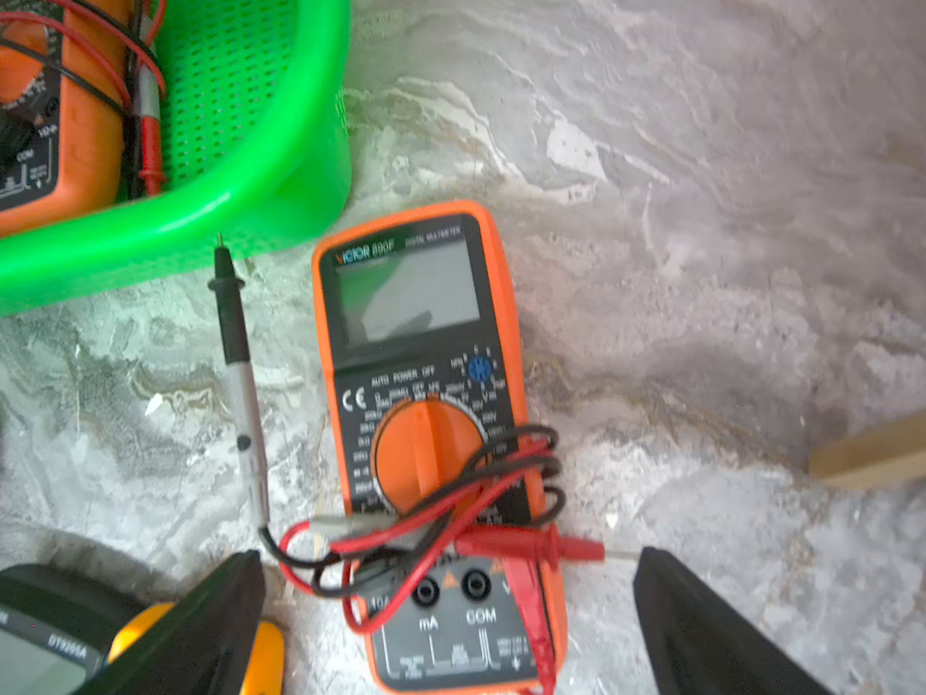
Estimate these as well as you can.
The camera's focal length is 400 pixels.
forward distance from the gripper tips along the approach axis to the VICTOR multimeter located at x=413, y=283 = 9.1cm
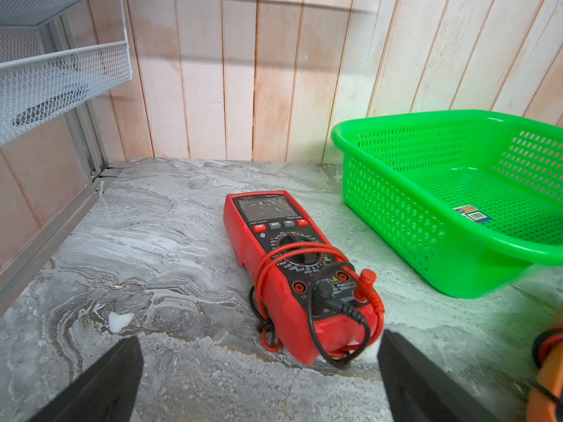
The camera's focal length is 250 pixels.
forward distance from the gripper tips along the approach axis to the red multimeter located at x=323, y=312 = 5.6cm
